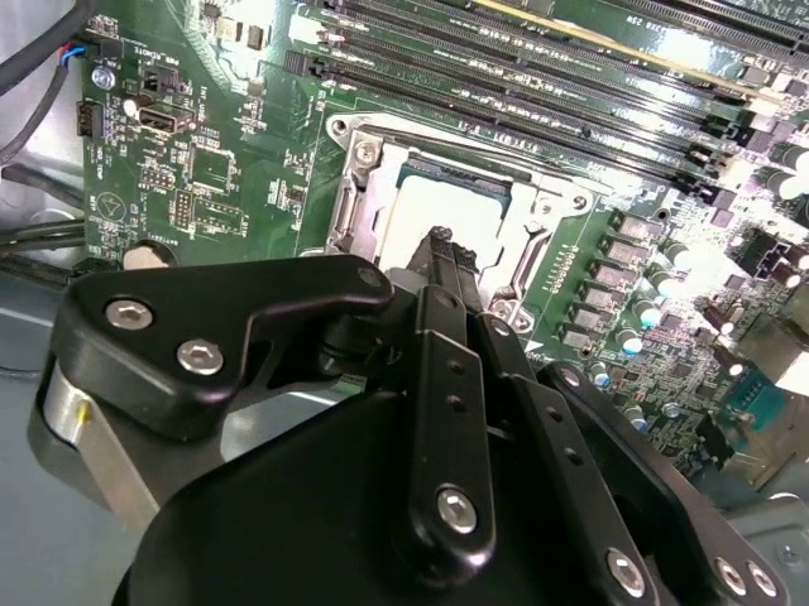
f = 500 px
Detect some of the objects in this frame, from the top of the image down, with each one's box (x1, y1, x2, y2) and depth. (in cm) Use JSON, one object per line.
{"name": "green motherboard", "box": [78, 0, 809, 486], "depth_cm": 18.8}
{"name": "black RAM slot", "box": [603, 0, 809, 67], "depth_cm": 15.4}
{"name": "black RAM slot", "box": [345, 10, 708, 130], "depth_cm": 17.0}
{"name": "black RAM slot", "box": [341, 33, 689, 160], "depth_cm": 16.7}
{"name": "black cable", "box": [0, 64, 68, 167], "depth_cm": 15.3}
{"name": "black RAM slot", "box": [324, 64, 678, 186], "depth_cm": 17.8}
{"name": "cylindrical capacitor", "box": [781, 145, 809, 173], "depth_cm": 17.0}
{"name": "black cable", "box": [0, 163, 83, 210], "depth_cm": 21.7}
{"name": "cylindrical capacitor", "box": [766, 170, 806, 201], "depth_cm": 17.3}
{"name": "black cable", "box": [0, 220, 83, 245], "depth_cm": 22.2}
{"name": "black cable", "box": [0, 235, 85, 254], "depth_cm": 22.3}
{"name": "cylindrical capacitor", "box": [664, 242, 695, 271], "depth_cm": 18.8}
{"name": "cylindrical capacitor", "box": [785, 245, 809, 271], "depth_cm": 18.3}
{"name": "cylindrical capacitor", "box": [771, 263, 801, 289], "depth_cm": 18.7}
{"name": "cylindrical capacitor", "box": [648, 270, 683, 298], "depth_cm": 19.3}
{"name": "cylindrical capacitor", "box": [632, 299, 662, 328], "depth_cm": 19.9}
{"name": "cylindrical capacitor", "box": [702, 306, 734, 335], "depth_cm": 20.2}
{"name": "cylindrical capacitor", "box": [616, 328, 643, 355], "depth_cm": 20.6}
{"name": "cylindrical capacitor", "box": [589, 362, 611, 389], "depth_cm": 21.7}

